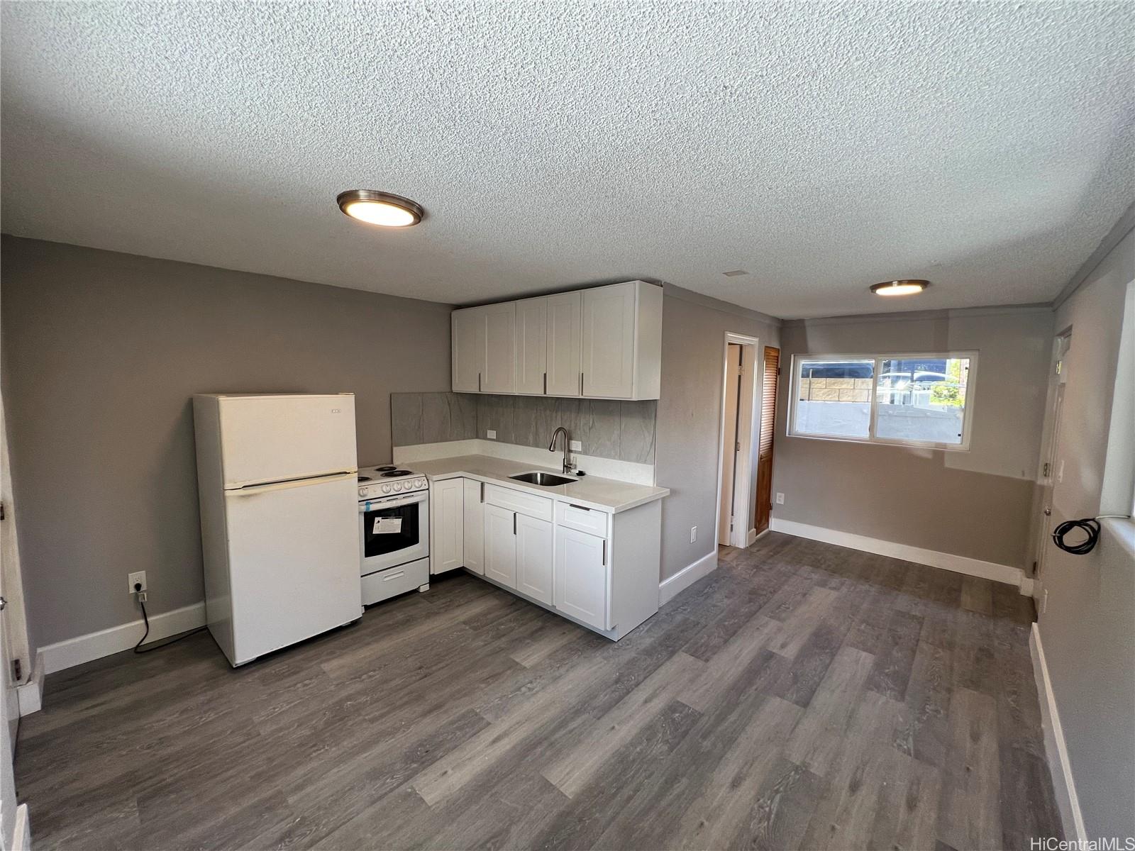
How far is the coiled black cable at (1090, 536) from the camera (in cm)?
182.3
